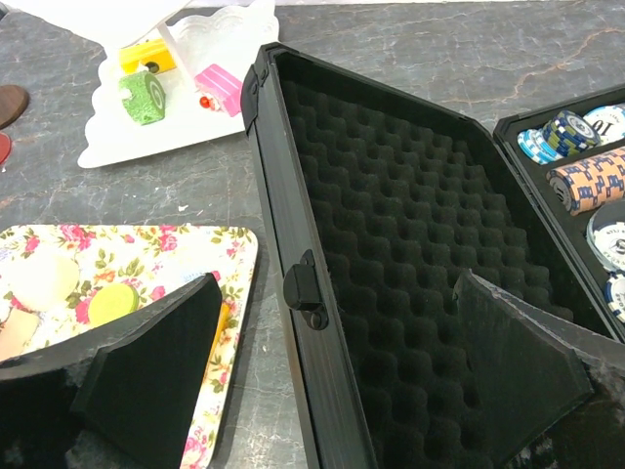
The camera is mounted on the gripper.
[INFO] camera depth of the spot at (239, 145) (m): 0.480
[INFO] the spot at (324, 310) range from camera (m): 0.159
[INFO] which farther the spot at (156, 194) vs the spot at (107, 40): spot at (156, 194)
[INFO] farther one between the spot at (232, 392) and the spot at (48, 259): spot at (48, 259)
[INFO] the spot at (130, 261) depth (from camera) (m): 0.427
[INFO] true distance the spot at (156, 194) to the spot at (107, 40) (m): 0.159
